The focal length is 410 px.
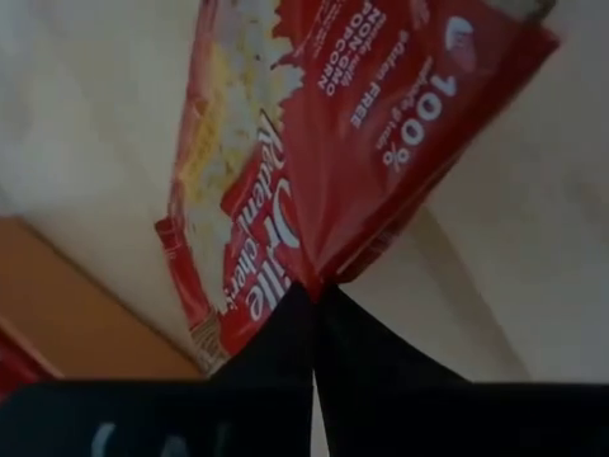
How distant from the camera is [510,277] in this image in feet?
0.608

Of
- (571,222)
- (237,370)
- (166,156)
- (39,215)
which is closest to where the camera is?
(237,370)

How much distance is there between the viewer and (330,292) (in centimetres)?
9.6

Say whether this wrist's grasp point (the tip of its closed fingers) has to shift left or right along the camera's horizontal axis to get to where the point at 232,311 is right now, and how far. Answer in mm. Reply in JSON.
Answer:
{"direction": "left", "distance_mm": 28}

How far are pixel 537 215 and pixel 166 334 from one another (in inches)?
8.35

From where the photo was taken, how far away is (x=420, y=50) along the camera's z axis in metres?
0.088

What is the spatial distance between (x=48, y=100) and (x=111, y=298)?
0.142m

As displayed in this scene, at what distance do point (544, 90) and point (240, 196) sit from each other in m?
0.134

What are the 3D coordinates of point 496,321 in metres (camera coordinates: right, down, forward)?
(0.086, 0.042, 0.189)

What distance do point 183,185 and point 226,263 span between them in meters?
0.043

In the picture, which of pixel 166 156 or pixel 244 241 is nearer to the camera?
pixel 244 241

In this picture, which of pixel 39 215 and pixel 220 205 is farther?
pixel 39 215

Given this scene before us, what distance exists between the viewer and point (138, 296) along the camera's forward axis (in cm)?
25.8

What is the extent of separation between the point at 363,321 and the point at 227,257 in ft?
0.238

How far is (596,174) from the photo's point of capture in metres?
0.171

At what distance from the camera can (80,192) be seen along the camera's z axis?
0.267 m

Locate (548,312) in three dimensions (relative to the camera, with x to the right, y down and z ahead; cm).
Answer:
(10.5, 3.6, 18.2)

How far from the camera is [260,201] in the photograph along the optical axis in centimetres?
12.5

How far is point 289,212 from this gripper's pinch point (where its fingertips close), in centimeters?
2.5

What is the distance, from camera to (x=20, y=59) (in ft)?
0.903

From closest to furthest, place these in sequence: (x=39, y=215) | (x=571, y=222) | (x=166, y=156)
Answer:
1. (x=571, y=222)
2. (x=166, y=156)
3. (x=39, y=215)

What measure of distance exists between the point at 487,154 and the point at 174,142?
0.164m

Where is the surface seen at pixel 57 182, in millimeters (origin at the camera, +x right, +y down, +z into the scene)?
(-172, -32, 275)

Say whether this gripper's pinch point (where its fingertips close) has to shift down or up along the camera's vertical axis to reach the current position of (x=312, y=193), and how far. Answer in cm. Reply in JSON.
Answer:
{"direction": "up", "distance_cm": 2.9}

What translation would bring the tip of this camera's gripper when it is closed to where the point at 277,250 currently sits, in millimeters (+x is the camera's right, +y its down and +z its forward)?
(-11, -14, 7)

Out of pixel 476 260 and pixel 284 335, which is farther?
pixel 476 260

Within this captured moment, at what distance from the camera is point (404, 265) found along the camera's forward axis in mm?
200
